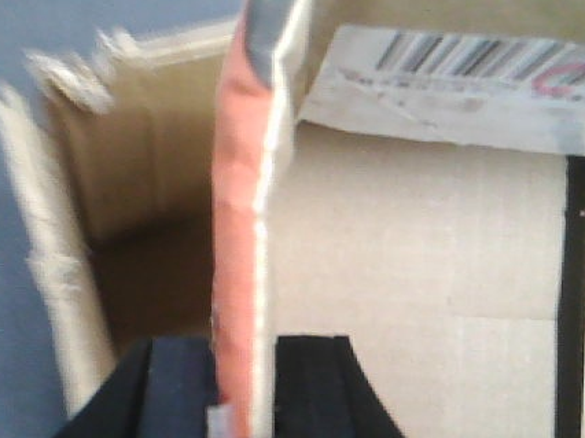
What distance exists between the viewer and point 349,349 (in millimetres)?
106

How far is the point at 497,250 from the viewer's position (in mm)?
229

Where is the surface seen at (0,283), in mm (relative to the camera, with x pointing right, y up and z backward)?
(-203, -45, -460)

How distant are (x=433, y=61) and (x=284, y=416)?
0.092m

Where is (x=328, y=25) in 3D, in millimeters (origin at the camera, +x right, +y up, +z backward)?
(7, 38, -132)

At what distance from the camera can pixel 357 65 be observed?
0.154 meters

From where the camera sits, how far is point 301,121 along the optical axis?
0.660 feet

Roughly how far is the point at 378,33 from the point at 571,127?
0.081 m

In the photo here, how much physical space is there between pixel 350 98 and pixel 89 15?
497mm

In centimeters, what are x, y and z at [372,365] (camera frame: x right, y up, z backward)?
(2.5, -4.6, -22.0)

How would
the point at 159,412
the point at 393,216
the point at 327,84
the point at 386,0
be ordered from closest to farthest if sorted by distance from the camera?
the point at 159,412 < the point at 386,0 < the point at 327,84 < the point at 393,216

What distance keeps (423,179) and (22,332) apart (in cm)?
33.1

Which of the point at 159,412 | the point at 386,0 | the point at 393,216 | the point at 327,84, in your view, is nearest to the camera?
the point at 159,412

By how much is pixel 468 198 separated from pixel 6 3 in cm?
50.6

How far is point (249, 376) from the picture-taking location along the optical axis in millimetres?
93

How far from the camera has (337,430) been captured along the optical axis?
0.087 meters

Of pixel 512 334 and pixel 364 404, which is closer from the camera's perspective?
pixel 364 404

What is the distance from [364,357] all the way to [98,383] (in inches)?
3.70

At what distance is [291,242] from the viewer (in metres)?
0.214

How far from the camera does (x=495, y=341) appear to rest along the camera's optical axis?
0.232 m

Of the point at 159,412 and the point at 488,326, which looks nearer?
the point at 159,412

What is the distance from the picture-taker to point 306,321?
0.705ft

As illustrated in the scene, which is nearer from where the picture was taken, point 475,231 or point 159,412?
point 159,412
